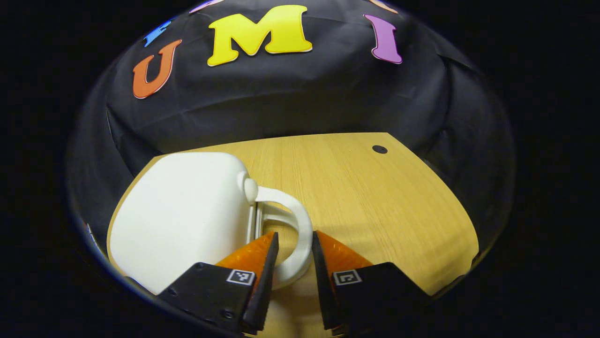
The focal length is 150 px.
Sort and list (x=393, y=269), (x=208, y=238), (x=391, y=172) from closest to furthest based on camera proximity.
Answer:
(x=393, y=269), (x=208, y=238), (x=391, y=172)

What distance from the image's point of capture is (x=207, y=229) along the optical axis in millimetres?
120

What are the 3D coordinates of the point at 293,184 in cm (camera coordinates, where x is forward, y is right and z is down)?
(33.7, -1.2, 3.4)

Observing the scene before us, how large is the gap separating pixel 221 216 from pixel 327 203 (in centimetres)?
20.6

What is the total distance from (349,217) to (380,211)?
69mm

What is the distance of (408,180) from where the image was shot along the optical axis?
322mm

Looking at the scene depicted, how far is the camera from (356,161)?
40.1 cm

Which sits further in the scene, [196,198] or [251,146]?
[251,146]

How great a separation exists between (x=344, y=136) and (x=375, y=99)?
0.710ft

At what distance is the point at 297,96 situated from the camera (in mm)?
441

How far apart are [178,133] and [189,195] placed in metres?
0.525

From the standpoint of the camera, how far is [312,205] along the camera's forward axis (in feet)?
0.936

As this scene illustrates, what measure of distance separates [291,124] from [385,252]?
0.504 meters

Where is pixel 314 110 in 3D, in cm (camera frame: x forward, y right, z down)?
(48.0, 5.6, -24.1)

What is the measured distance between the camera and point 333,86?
0.421 meters

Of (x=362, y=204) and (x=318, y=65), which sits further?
(x=318, y=65)

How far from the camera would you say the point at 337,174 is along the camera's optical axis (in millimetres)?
359

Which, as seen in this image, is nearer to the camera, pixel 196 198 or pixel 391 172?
pixel 196 198

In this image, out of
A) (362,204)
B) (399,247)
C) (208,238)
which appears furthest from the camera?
(362,204)

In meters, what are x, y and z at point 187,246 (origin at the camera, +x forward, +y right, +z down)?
(0.101, -0.111, 0.086)

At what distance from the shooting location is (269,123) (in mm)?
498

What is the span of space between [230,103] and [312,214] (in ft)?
1.516

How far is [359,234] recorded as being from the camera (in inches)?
8.83
